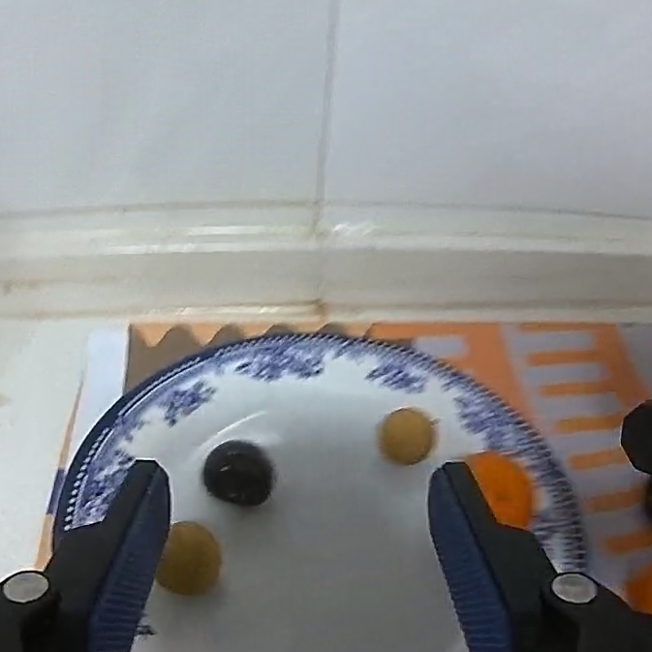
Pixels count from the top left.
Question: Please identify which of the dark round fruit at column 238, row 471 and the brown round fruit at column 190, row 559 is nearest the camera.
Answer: the brown round fruit

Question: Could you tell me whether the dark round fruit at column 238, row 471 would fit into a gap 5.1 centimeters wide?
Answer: yes

